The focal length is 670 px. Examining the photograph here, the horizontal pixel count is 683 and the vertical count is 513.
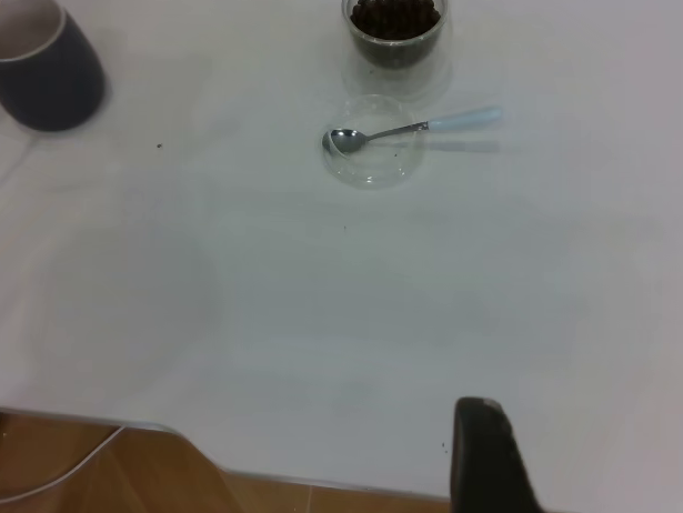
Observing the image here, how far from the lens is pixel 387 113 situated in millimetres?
593

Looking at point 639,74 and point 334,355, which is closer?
point 334,355

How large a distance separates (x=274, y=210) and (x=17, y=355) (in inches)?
8.82

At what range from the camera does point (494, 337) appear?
19.30 inches

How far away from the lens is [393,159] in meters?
0.571

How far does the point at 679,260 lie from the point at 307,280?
0.912 ft

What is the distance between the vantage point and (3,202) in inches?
22.65

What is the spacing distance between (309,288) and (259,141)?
0.494 feet

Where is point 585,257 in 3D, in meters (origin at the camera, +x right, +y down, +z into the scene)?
(0.185, 0.000, 0.516)

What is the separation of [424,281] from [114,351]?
238 millimetres

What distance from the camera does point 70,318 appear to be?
52.0cm

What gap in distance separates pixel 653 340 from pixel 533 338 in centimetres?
8.2

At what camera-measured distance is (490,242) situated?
527 mm

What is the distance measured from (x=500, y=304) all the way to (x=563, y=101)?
0.202 metres

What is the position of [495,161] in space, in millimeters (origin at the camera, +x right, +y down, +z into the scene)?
(128, -79, 562)

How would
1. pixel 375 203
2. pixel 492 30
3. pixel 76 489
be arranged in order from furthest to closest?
pixel 76 489, pixel 492 30, pixel 375 203

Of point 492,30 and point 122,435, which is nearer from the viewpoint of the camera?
point 492,30

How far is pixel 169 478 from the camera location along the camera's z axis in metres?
1.368

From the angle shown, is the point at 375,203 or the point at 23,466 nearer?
the point at 375,203

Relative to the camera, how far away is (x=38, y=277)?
0.539 meters

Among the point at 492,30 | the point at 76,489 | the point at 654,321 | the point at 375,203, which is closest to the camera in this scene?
the point at 654,321

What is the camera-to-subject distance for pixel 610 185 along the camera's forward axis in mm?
543

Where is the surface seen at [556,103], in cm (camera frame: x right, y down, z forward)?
(18.5, -13.1, 58.6)
